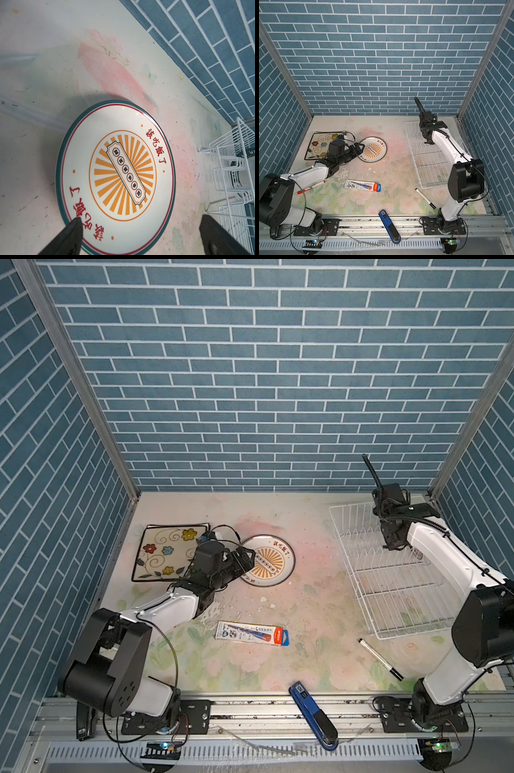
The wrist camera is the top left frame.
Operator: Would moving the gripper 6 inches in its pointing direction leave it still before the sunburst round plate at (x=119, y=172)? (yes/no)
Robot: no
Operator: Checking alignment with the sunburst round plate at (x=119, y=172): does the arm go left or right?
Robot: Looks like left.
